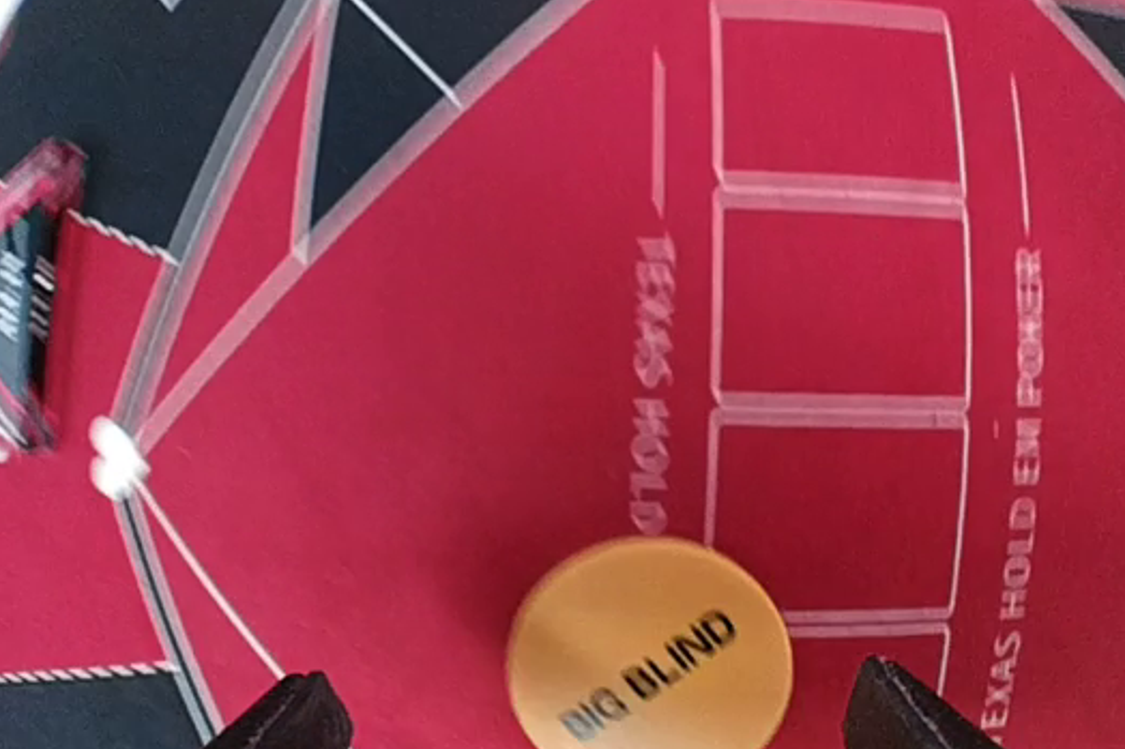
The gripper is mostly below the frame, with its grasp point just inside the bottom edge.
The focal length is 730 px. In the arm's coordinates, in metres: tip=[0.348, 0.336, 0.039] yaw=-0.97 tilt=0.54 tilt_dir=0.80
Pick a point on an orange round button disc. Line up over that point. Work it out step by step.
Orange round button disc: at (651, 653)
Spot straight below the gripper: (606, 659)
Offset right in the image ~ 0.007 m
Offset up in the image ~ 0.001 m
Image right, in the arm's axes = (cos(yaw), sin(yaw)) = (cos(-0.97), sin(-0.97)) = (0.565, -0.825)
Image up, in the arm's axes = (-sin(yaw), cos(yaw)) = (0.825, 0.565)
Move = offset right * image right + offset up * image up = 0.007 * (0.565, -0.825) + 0.001 * (0.825, 0.565) = (0.005, -0.005) m
Goal = tip + move = (0.348, 0.336) + (0.005, -0.005) = (0.353, 0.331) m
Distance to move = sqrt(0.005**2 + (-0.005)**2) = 0.007 m
Lined up to begin with (within 0.02 m)? 0.007 < 0.02, so yes
